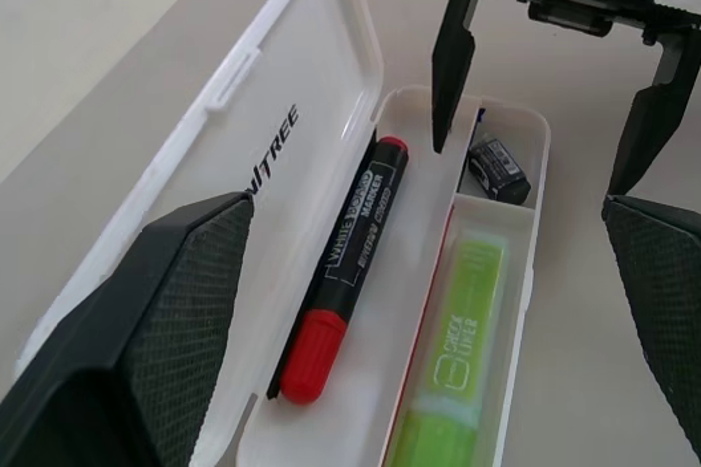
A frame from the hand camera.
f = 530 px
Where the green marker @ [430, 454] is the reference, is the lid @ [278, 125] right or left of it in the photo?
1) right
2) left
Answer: 2) left
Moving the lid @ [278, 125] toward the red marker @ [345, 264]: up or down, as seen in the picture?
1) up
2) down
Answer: 2) down
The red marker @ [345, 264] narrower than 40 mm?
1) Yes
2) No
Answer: 1) Yes
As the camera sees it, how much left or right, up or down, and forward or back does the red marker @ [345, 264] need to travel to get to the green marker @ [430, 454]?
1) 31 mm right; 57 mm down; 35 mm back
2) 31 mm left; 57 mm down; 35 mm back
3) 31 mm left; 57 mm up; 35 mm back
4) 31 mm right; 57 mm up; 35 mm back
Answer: 1) 31 mm right; 57 mm down; 35 mm back
